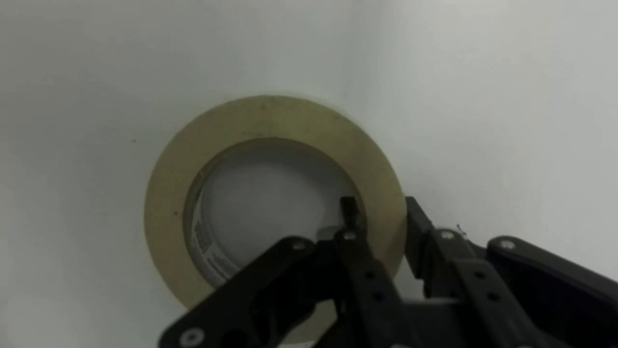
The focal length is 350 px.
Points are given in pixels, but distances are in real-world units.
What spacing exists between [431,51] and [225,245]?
0.138 m

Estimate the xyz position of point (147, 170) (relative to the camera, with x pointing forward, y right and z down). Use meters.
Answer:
(0.181, -0.083, -0.002)

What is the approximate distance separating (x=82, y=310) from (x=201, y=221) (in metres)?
0.097

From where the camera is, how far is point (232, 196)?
180 millimetres

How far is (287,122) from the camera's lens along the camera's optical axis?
14.7cm

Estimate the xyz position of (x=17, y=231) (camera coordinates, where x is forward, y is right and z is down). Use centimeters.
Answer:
(19.6, -16.1, 3.2)

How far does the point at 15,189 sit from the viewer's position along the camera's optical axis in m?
0.190

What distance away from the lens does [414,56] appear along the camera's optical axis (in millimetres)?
158

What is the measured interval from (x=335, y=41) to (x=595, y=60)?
11.2 centimetres

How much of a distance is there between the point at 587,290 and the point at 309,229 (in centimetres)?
11.3

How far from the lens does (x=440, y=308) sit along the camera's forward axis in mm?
94

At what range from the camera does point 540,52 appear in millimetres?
153

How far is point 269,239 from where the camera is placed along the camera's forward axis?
7.25 inches

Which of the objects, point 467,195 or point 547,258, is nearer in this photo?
point 547,258

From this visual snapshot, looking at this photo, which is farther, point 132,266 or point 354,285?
point 132,266

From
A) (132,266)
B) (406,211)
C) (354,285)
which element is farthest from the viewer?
(132,266)

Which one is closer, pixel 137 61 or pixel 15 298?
pixel 137 61

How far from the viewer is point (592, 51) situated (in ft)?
0.497

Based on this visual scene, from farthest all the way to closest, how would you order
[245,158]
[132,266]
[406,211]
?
[132,266]
[245,158]
[406,211]

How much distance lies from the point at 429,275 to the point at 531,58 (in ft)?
0.344

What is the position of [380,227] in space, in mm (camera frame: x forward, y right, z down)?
(153, 30, 23)

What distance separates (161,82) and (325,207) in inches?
3.93

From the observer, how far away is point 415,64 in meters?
0.159
